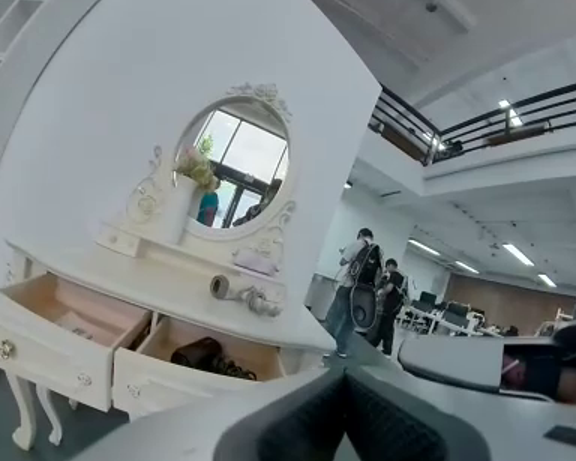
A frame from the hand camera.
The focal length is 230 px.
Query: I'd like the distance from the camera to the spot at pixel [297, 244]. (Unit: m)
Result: 0.985 m or so.
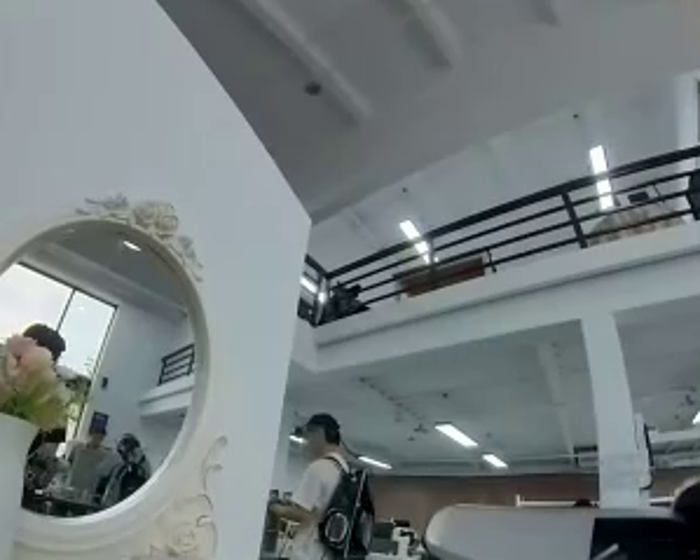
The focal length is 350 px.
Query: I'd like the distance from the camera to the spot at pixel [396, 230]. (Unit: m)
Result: 5.310 m or so.
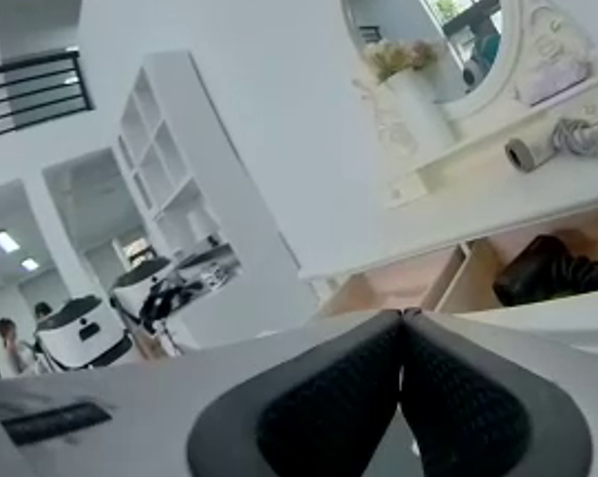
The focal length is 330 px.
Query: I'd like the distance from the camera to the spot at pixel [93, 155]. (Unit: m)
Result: 3.471 m or so.
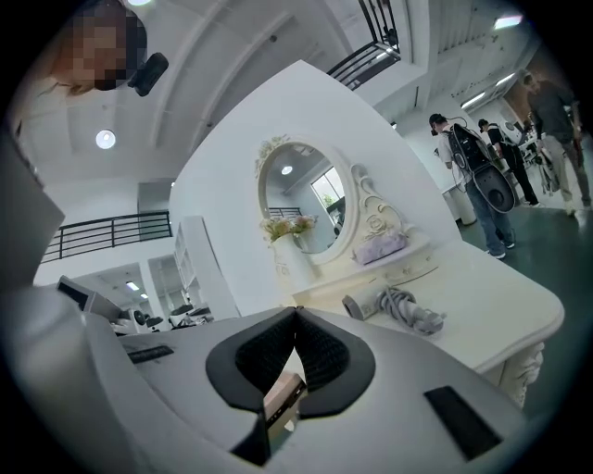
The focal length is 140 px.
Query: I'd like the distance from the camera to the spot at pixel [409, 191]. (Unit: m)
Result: 0.385 m or so.
